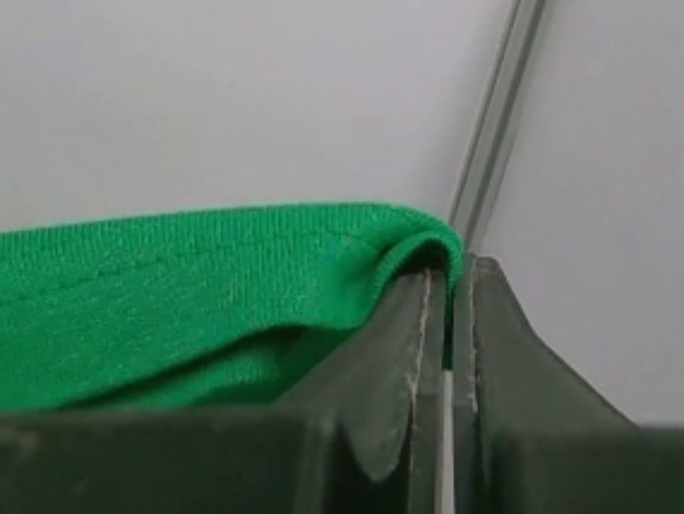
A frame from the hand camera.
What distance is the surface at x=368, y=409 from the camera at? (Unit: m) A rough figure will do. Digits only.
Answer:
0.08
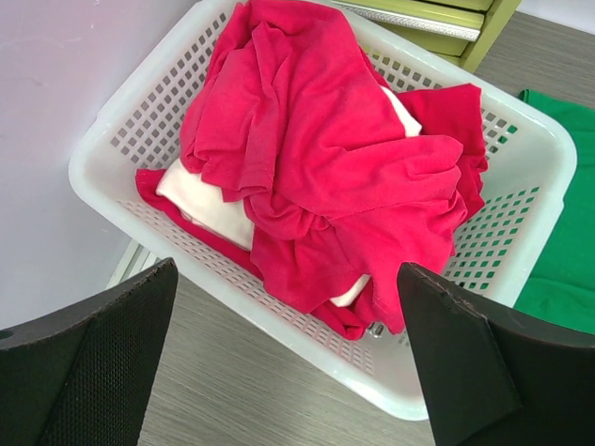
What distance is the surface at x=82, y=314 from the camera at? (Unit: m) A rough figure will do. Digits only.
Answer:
0.09
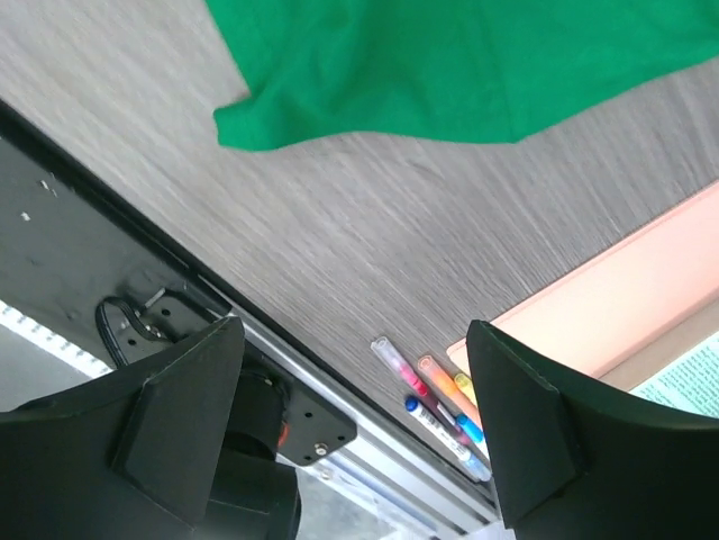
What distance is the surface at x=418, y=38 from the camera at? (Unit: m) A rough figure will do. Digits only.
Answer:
0.22
